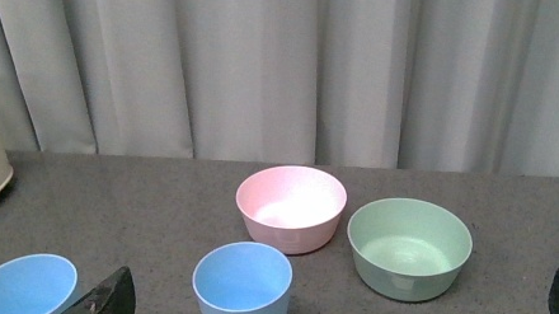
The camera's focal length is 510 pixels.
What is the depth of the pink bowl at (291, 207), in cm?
57.7
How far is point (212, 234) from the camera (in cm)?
56.5
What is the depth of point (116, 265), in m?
0.522
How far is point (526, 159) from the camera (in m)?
0.705
